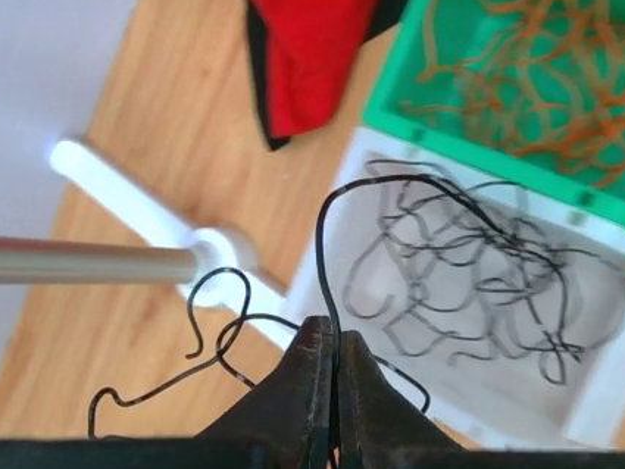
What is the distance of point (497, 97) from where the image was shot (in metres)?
0.37

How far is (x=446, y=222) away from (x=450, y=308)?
5.3 centimetres

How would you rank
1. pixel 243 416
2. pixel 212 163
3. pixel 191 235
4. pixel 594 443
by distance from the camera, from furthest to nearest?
pixel 212 163 → pixel 191 235 → pixel 594 443 → pixel 243 416

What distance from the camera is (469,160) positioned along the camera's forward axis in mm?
310

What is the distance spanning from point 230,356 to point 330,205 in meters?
0.17

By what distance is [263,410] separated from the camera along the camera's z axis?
91 mm

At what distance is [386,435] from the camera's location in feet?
0.27

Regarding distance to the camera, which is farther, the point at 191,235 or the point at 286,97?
the point at 191,235

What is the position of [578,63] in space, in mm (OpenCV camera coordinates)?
(146, -93, 343)

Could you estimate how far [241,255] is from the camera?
44.2 cm

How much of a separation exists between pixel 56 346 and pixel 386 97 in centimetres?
37.3

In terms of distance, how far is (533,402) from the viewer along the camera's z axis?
13.98 inches

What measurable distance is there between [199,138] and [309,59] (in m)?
0.13

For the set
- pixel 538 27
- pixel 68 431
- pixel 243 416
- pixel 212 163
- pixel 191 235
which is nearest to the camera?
pixel 243 416

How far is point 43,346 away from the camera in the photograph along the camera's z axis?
1.821ft

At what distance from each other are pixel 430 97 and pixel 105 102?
30.2 centimetres

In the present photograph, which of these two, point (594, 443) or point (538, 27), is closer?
point (594, 443)

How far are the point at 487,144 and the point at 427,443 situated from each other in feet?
1.02

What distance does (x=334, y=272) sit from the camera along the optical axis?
0.36 m

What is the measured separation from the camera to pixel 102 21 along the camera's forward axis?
52.3 centimetres

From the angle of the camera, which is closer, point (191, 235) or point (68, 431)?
point (191, 235)

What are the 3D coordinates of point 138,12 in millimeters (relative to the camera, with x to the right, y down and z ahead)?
(-142, -183, 536)

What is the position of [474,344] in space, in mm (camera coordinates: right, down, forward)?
(98, 66, 376)
